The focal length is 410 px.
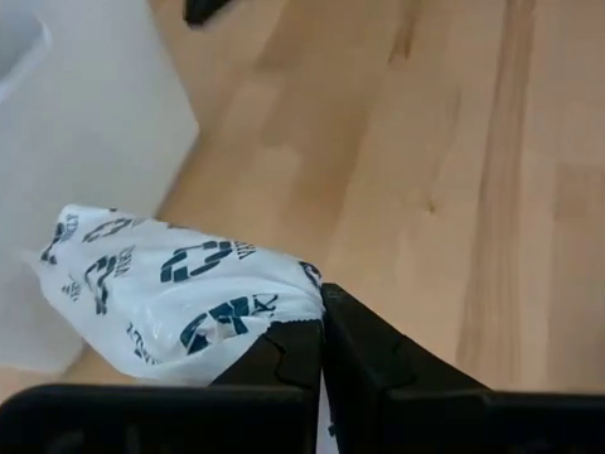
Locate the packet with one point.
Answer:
[163,296]

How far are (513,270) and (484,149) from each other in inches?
4.18

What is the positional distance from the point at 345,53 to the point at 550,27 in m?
0.187

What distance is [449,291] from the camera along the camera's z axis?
283 millimetres

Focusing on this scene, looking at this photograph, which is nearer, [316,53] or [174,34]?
[316,53]

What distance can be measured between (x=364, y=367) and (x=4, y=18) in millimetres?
237

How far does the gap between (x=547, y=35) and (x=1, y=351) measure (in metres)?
0.506

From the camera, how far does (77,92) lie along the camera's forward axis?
0.247 meters

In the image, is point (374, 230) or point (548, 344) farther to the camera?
point (374, 230)

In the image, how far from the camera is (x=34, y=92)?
0.717ft

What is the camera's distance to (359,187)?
339mm

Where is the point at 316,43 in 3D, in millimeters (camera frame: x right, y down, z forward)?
(15, -200, 449)

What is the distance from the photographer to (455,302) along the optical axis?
278 mm

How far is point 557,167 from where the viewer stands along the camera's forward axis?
0.319 metres

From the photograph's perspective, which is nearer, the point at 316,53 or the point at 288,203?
the point at 288,203

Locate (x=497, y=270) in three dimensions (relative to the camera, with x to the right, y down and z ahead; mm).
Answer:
(130, 29, 285)

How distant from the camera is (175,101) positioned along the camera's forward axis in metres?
0.352

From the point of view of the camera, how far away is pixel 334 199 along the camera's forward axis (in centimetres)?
33.8
